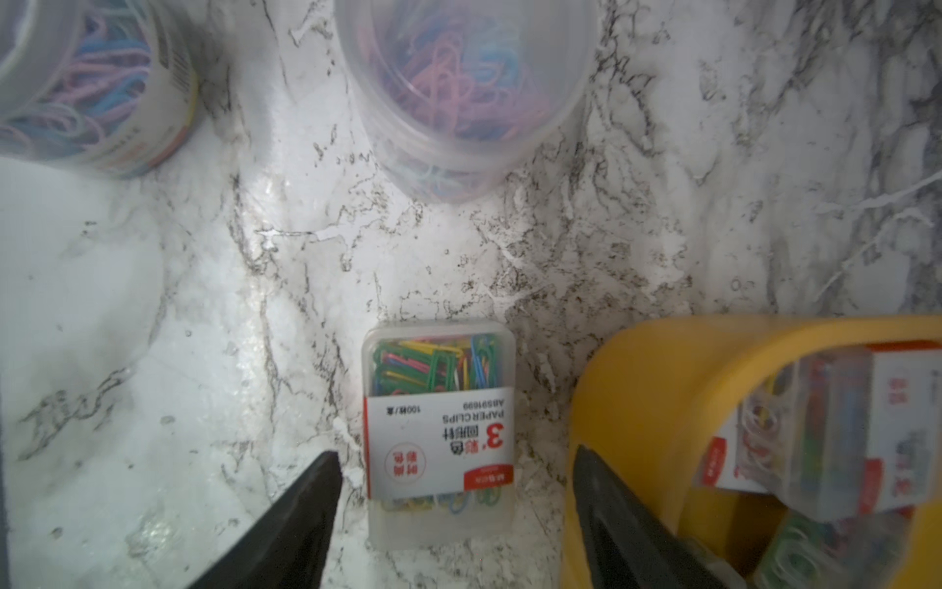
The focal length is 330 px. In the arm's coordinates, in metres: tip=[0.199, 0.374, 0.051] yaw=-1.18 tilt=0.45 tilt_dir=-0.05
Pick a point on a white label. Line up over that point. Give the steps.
White label: at (439, 438)
Where the gripper would land: (452, 447)
Offset right in the image ≈ -0.004 m
Offset up in the image ≈ 0.003 m
Image right, in the arm's axes = (cos(yaw), sin(yaw)) = (cos(-1.18), sin(-1.18)) = (0.381, -0.925)
Image up, in the arm's axes = (-sin(yaw), cos(yaw)) = (0.925, 0.381)
Move = offset right × image right + offset up × image up = -0.004 × (0.381, -0.925) + 0.003 × (0.925, 0.381) = (0.001, 0.005) m
New position = tip + move = (0.199, 0.374) + (0.001, 0.005) = (0.200, 0.379) m
Distance to move = √(0.001² + 0.005²) = 0.005 m
Lined up before the move (within 0.02 m)? 0.005 < 0.02, so yes
